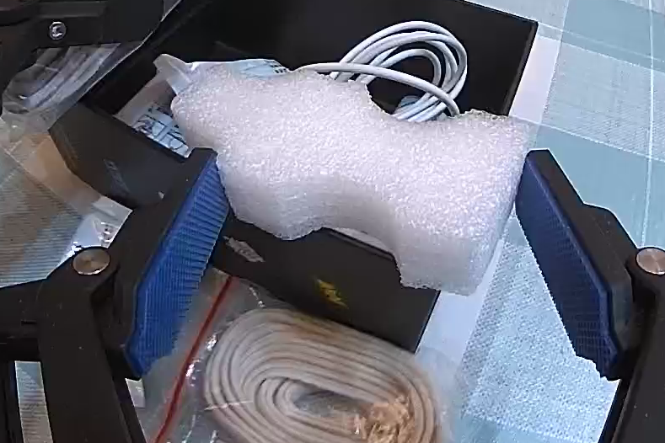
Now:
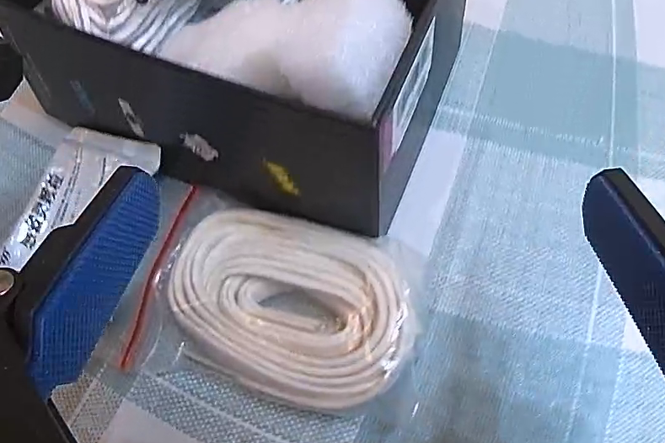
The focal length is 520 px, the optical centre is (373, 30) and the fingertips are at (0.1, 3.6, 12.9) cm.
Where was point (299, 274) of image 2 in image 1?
[338, 382]
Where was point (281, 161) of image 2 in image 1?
[328, 277]
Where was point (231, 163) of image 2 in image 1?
[273, 266]
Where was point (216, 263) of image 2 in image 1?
[253, 364]
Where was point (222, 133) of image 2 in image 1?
[268, 241]
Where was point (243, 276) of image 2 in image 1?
[281, 379]
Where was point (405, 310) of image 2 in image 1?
[440, 418]
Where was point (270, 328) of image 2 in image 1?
[306, 429]
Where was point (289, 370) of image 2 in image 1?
out of view
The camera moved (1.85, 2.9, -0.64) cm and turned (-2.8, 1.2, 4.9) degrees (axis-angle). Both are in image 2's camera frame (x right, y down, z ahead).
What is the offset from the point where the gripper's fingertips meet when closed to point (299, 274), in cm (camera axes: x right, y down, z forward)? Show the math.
Same point in image 1: (338, 382)
Lens distortion: too large to triangulate
Estimated depth ≈ 14.7 cm
Right of the camera ≈ -2.3 cm
Down from the camera ≈ 7.6 cm
Offset = (right, down, depth) − fingertips = (-2.3, 7.6, 14.7) − (0.1, 3.6, 12.9) = (-2.4, 4.0, 1.8) cm
If I closed now, would that point be between the fingertips? no
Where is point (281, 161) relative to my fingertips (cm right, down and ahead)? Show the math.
Same point in image 1: (328, 277)
Lens distortion: too large to triangulate
Estimated depth ≈ 15.0 cm
Right of the camera = (x − centre x) × depth / focal length = (281 − 373) × 15.0 / 520 = -2.7 cm
Down from the camera = (y − centre y) × depth / focal length = (161 − 30) × 15.0 / 520 = 3.8 cm
Offset = (right, down, depth) − fingertips = (-2.7, 3.8, 15.0) − (0.1, 3.6, 12.9) = (-2.8, 0.2, 2.1) cm
If I closed now, would that point be between the fingertips? no
